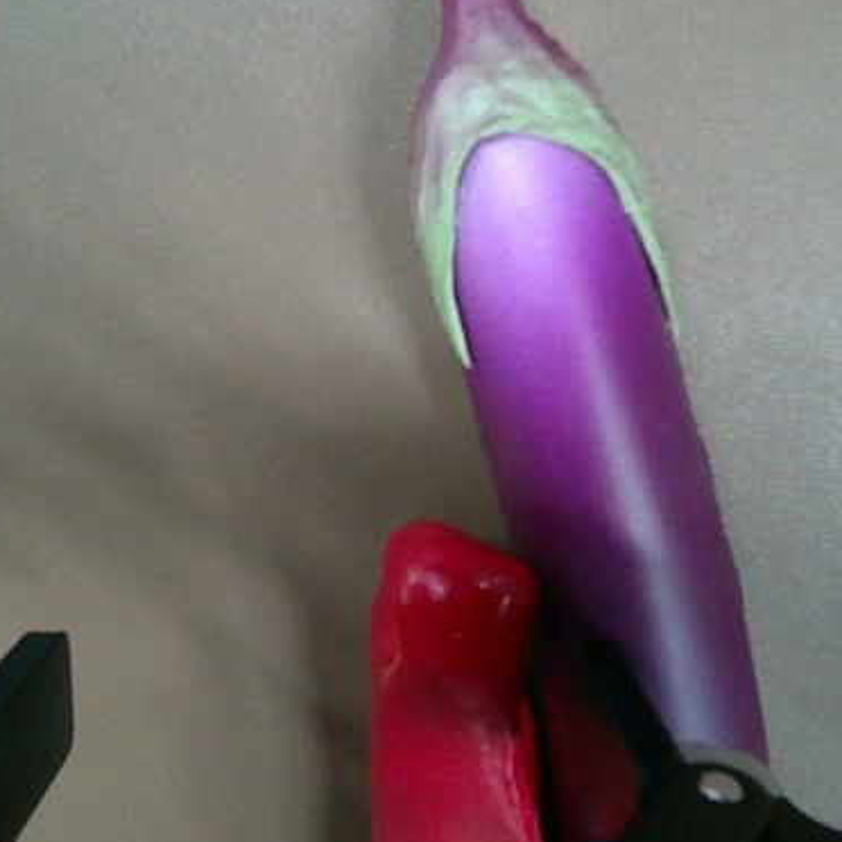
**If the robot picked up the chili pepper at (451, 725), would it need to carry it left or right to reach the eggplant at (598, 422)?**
Right.

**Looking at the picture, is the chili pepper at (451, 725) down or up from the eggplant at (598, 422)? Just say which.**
Down.

